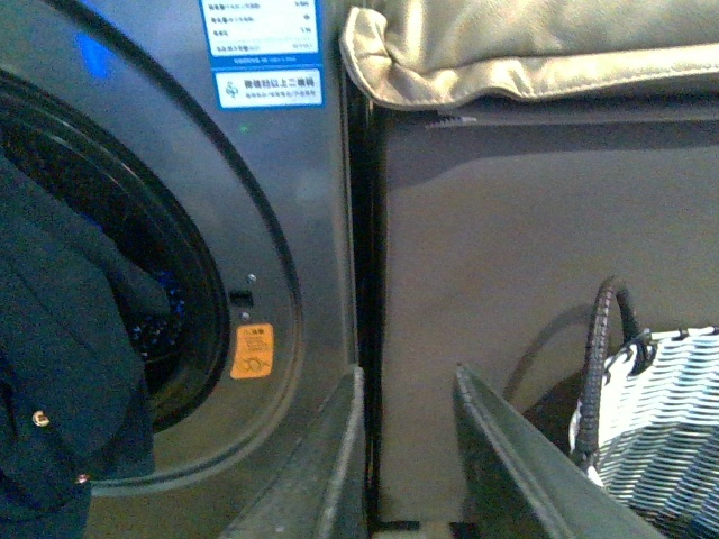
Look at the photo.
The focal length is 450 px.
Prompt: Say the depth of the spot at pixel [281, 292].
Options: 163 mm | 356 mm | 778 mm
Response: 356 mm

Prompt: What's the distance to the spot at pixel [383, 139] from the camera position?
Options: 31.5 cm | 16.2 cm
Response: 31.5 cm

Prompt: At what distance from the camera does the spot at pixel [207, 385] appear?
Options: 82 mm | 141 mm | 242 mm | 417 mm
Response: 417 mm

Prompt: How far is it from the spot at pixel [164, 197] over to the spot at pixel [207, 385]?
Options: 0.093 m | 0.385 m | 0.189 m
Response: 0.189 m

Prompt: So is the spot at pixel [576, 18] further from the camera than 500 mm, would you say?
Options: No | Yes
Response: No

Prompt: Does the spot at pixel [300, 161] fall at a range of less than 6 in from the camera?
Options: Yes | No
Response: No

